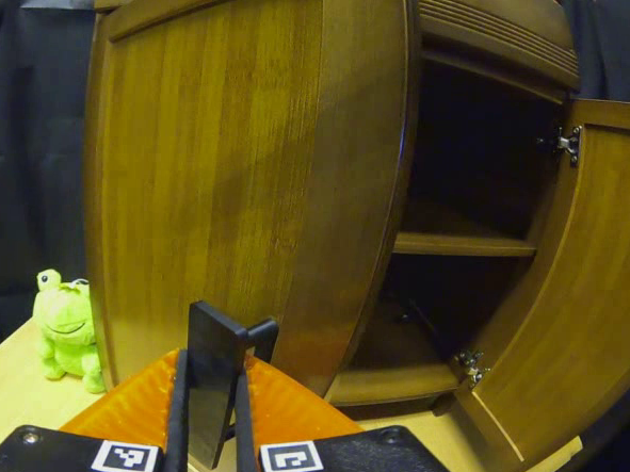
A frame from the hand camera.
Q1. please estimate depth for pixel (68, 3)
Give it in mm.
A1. ~397 mm.

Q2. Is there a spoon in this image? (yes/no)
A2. No.

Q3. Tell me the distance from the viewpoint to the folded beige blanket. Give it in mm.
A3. The camera can't see the folded beige blanket from here.

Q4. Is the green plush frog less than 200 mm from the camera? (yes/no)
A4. No.

